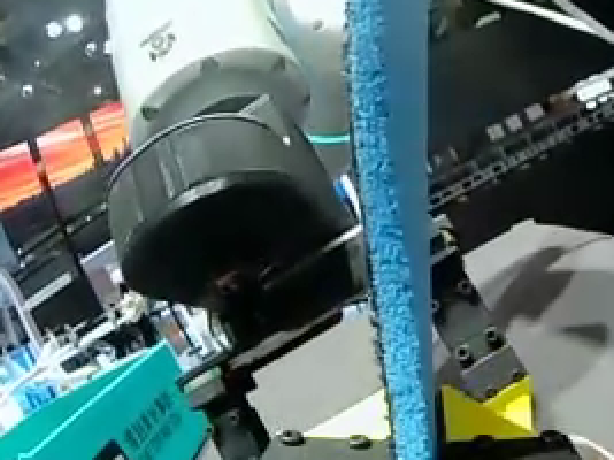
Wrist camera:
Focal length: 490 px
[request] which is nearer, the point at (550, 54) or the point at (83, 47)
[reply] point at (550, 54)
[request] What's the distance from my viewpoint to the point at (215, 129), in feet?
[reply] 0.5
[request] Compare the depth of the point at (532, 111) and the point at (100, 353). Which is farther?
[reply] point at (100, 353)
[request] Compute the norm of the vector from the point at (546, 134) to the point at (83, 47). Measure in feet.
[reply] 19.8
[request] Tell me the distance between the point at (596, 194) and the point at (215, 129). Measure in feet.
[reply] 8.0
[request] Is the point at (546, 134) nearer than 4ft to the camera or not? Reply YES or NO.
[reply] NO
